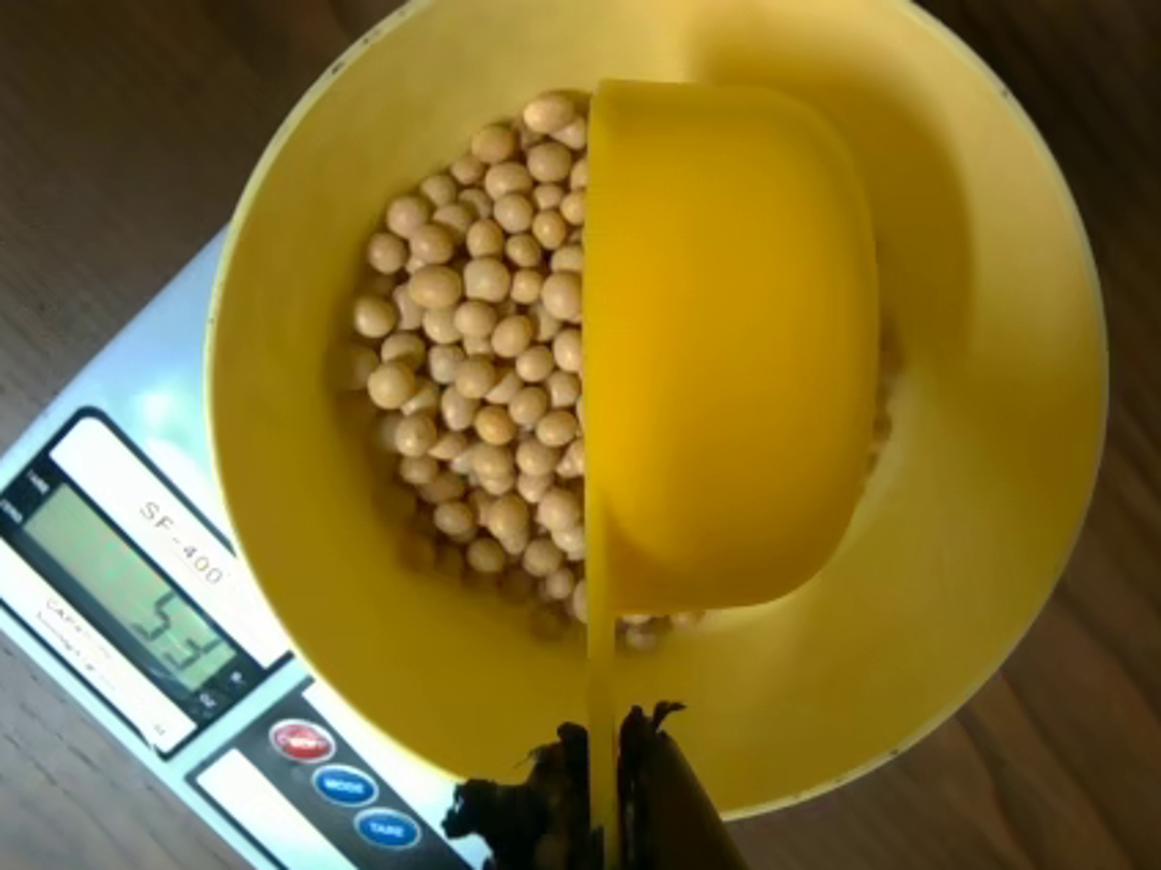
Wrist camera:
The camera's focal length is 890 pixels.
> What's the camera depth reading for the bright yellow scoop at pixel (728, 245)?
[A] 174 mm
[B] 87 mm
B
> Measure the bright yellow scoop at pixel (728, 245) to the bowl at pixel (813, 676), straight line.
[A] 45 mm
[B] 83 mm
B
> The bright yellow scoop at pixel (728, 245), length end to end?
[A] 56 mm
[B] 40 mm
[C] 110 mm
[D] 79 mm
A
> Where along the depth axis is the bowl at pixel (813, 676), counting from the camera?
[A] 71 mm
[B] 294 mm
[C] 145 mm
C
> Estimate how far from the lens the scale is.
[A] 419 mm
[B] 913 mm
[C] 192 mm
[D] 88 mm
C
